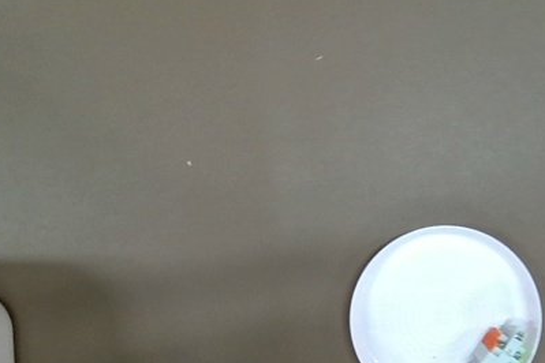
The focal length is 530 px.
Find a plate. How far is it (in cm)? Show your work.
Location: (445, 284)
Edge pixels: (350, 319), (541, 319)
Size in the image = 541 - 350 = 191 px
True size: about 18.6 cm
Depth = focal length * true size / size in the image = 530 * 18.6 / 191 = 51.6 cm
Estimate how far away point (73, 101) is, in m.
0.539
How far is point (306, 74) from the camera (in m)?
0.527
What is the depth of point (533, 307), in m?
0.514
